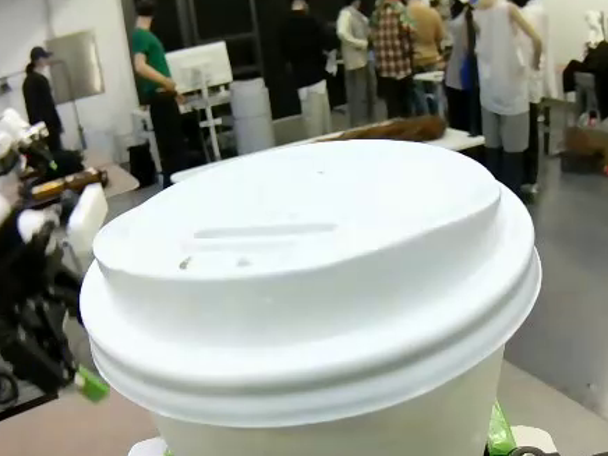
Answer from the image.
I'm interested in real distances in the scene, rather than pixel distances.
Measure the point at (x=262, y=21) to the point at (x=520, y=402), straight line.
Just about 604.1 cm.
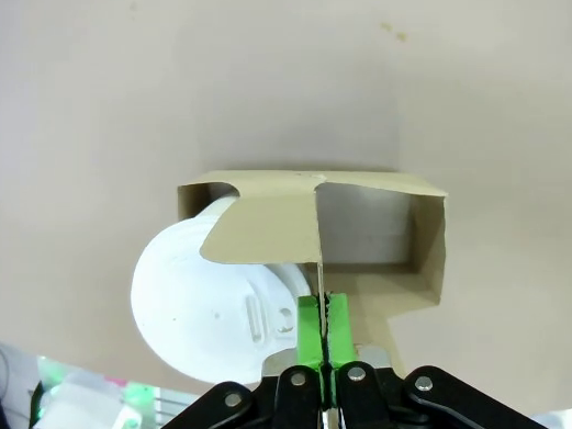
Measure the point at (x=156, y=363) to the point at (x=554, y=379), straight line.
Just about 52.1 cm.
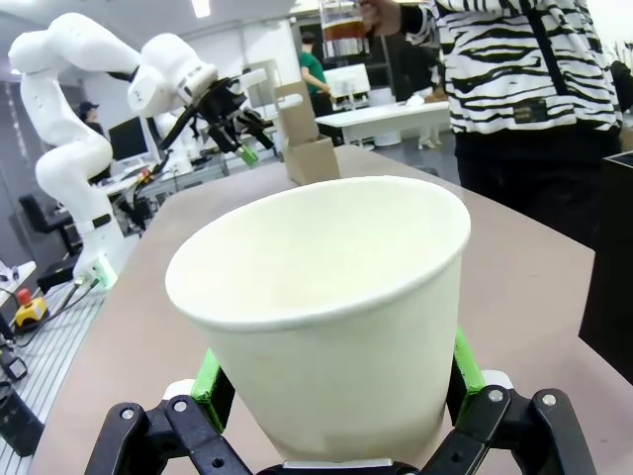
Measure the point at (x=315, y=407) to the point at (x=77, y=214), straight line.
Just about 92.7 cm.
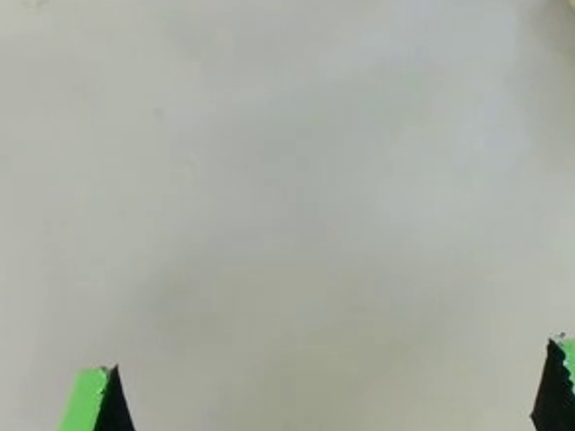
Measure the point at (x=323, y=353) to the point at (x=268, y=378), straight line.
Just about 3.0 cm.
